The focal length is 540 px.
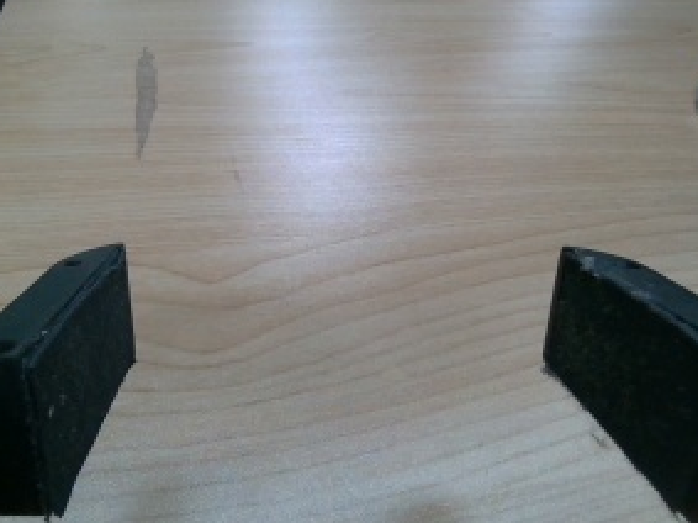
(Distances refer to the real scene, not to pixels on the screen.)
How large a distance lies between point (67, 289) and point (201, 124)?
0.490 feet

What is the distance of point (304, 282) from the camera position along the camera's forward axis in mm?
161

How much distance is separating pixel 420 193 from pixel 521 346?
69 mm

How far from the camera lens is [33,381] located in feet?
0.202

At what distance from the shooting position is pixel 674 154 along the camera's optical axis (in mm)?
241

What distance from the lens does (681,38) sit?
33.8cm

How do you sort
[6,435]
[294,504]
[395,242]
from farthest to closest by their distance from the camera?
1. [395,242]
2. [294,504]
3. [6,435]

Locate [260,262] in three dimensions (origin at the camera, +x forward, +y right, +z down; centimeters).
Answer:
(16.5, -2.8, 0.0)

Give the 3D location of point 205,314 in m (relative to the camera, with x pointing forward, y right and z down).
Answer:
(0.148, -0.041, 0.015)

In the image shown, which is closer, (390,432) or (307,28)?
(390,432)

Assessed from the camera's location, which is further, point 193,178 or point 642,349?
point 193,178

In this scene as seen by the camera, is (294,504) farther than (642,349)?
Yes

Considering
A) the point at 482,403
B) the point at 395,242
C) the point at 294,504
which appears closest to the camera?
the point at 294,504

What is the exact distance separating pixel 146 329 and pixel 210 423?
34mm

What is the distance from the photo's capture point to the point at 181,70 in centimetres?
24.2

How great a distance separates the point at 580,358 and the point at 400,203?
10.6 cm

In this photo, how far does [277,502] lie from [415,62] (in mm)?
225

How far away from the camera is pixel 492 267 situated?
0.582 ft

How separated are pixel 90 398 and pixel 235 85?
18.8 centimetres

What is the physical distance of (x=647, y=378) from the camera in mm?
83

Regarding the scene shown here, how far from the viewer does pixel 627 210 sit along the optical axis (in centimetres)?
20.9

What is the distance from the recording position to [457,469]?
0.128 meters

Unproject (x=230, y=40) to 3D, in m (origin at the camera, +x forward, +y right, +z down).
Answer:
(0.267, -0.060, -0.112)
